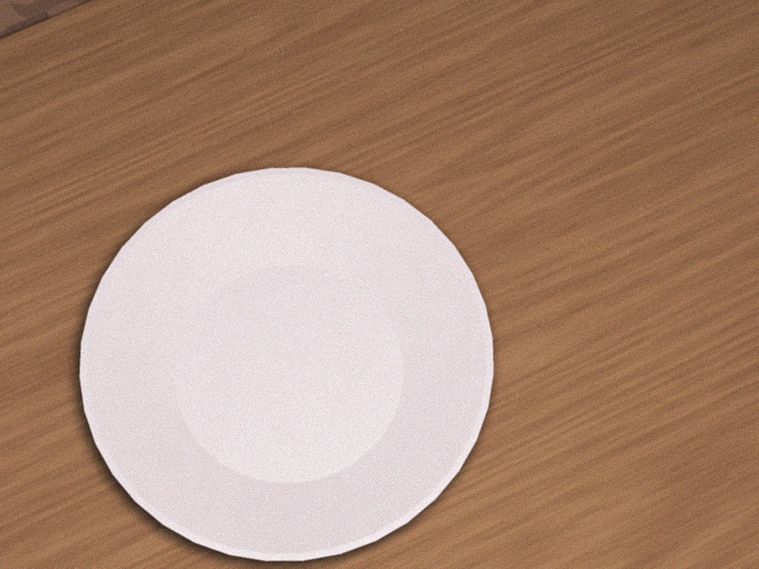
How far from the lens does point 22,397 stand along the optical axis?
0.908 m

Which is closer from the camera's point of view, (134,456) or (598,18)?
(134,456)

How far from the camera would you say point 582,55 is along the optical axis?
963 millimetres

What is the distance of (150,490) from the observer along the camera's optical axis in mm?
872

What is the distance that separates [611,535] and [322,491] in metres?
0.124

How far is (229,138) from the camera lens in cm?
95.0

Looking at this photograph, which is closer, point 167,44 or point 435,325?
point 435,325

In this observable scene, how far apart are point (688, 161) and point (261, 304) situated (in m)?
0.204

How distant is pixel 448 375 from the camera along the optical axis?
0.896 metres

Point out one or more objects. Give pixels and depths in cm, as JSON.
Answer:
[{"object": "plate", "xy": [286, 364], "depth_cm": 90.8}]

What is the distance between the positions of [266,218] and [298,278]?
0.098ft

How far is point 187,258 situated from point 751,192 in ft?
0.838

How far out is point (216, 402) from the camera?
2.961ft

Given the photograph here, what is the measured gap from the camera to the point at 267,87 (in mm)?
959

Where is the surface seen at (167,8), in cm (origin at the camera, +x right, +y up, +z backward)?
(-9.9, 12.9, -97.3)

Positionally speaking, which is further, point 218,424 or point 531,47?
point 531,47

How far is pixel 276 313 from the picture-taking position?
3.007 feet

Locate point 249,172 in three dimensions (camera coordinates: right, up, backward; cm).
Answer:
(-5.7, 4.9, -91.8)
